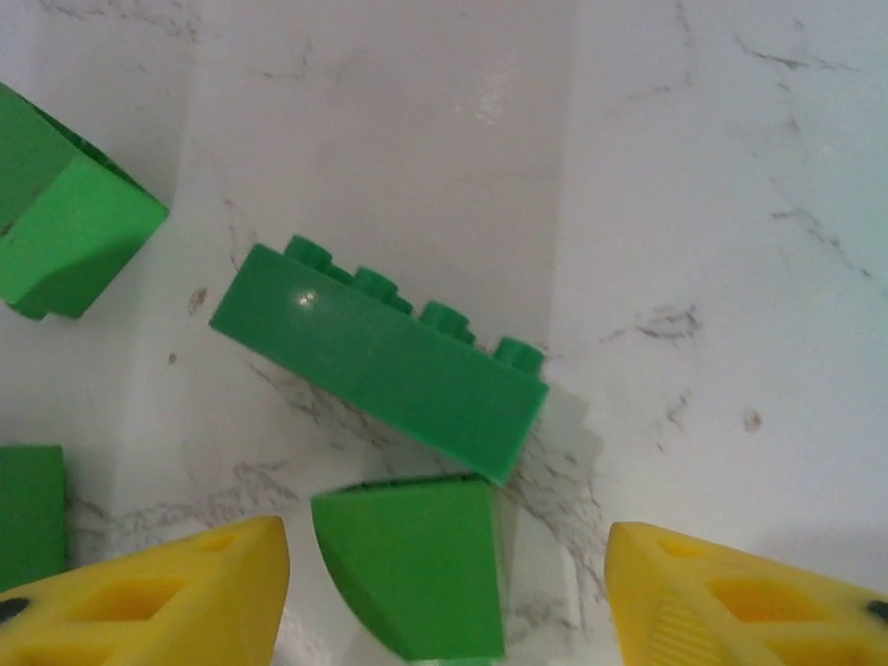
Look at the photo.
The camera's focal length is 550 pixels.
Toward the green lego at (340,329) in the image: is the green brick at (411,551) moved up or down?
up
if the gripper stays where it is, does the green lego at (340,329) have to go left to line up with it?
no
